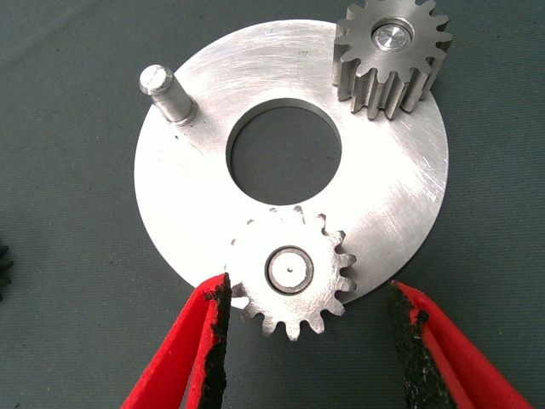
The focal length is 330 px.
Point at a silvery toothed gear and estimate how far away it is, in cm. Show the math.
Position in the image: (288, 262)
Opposite edges: (245, 311), (336, 232)
Apparent size = √((336 − 245)² + (311 − 232)²) = 121 px
Actual size ≈ 3.7 cm
Distance from the camera = focal length × actual size / apparent size = 330 × 3.7 / 121 = 10.1 cm
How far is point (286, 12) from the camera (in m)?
0.167
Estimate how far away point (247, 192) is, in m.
0.147
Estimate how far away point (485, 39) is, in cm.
15.2
